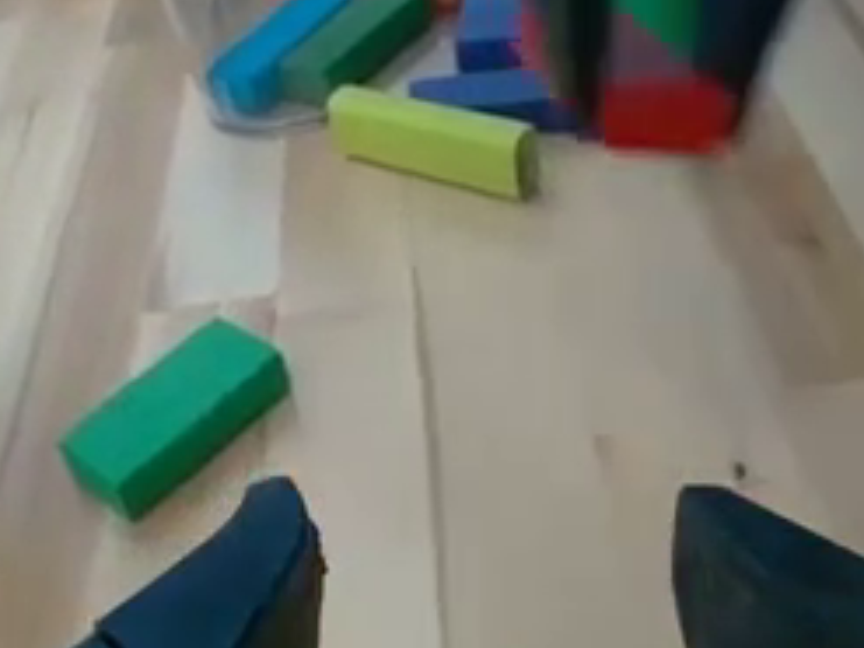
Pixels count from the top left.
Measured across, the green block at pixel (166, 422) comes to 3.1 centimetres.
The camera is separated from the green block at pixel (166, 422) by 30.3 centimetres.
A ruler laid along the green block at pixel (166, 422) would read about 6.3 centimetres.
